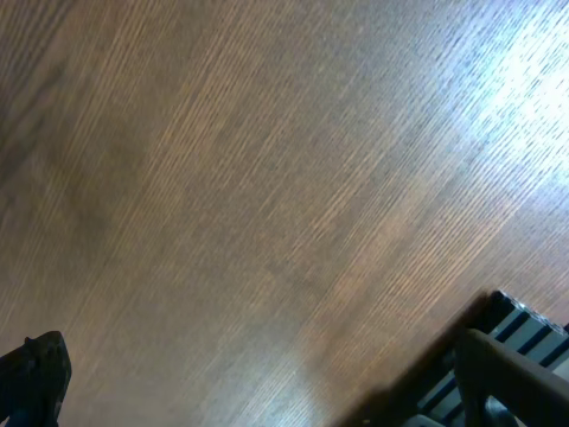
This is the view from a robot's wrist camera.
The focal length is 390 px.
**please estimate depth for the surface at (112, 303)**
274 mm.

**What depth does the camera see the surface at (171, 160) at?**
237 mm.

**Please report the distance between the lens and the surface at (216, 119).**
229 mm.

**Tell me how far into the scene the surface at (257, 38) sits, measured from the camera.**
214 mm.

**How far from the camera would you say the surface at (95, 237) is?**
254 mm.

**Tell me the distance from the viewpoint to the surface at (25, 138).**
227 mm.

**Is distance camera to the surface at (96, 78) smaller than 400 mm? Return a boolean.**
True

